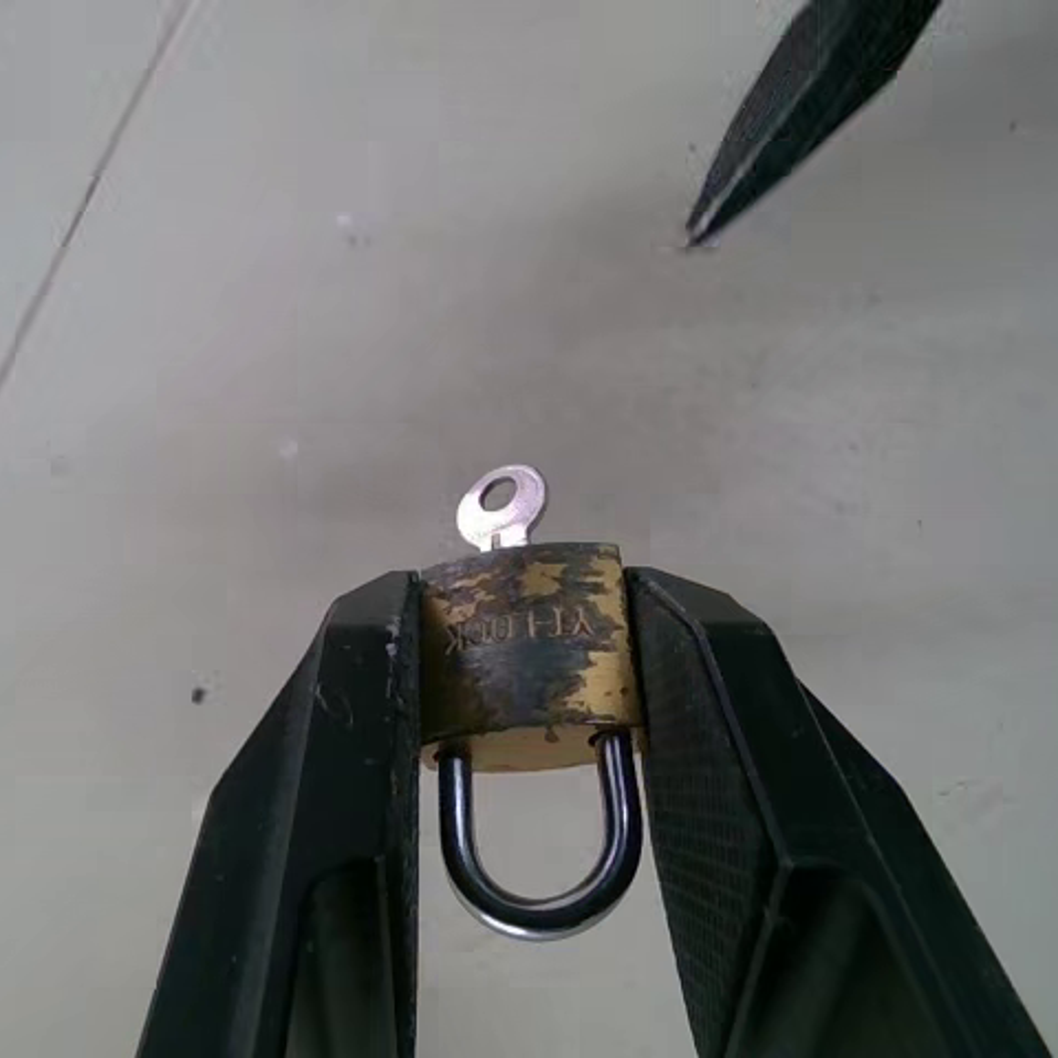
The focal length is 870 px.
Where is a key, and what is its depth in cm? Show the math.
Location: (499, 508)
Edge pixels: (457, 509), (543, 509)
Span in the image = 543 - 457 = 86 px
Real span ≈ 1.1 cm
Depth = focal length · real span / span in the image = 870 · 1.1 / 86 = 11.1 cm
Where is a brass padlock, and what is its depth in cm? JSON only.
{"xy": [521, 657], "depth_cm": 8.9}
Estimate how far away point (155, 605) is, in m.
0.192
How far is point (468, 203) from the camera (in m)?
0.249
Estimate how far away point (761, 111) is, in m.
0.124
